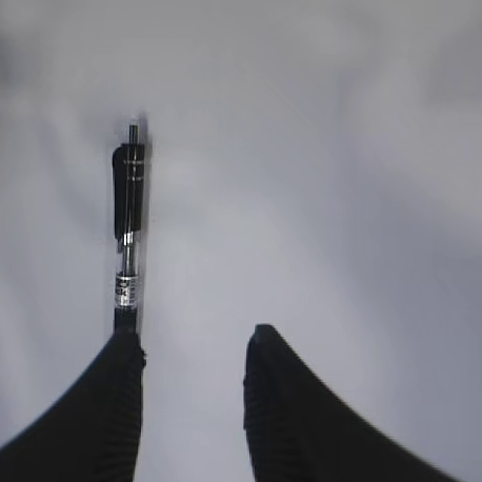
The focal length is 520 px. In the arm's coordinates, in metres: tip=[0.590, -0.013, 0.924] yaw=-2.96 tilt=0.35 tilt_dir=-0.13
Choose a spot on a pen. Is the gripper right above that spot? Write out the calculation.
Pen: at (131, 155)
Spot straight below the gripper: (276, 202)
Error right in the picture ≈ -0.070 m
Error up in the picture ≈ 0.019 m
Picture right, in the arm's axes = (cos(yaw), sin(yaw)) = (cos(-2.96), sin(-2.96)) = (-0.984, -0.181)
Picture up, in the arm's axes = (-sin(yaw), cos(yaw)) = (0.181, -0.984)
Move = error right × picture right + error up × picture up = -0.070 × (-0.984, -0.181) + 0.019 × (0.181, -0.984) = (0.072, -0.006) m
Goal = tip + move = (0.590, -0.013) + (0.072, -0.006) = (0.662, -0.019) m
Length of the move = √(0.072² + (-0.006)²) = 0.072 m
Lined up (within 0.02 m)? 0.072 ≥ 0.02, so no
